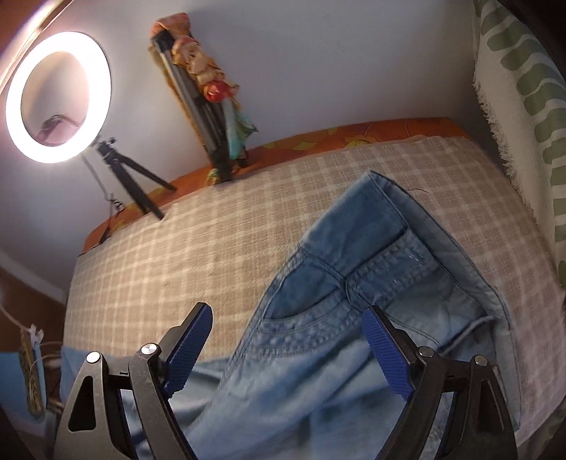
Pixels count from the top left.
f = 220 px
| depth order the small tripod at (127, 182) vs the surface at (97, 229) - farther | The surface at (97, 229) |
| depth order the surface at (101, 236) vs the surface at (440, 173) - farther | The surface at (101, 236) |
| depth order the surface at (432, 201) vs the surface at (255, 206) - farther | The surface at (255, 206) |
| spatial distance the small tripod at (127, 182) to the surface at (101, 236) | 29.7 centimetres |
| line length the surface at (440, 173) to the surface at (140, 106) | 55.4 centimetres |
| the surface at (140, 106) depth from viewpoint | 29.5 centimetres |
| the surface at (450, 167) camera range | 26.9 centimetres |
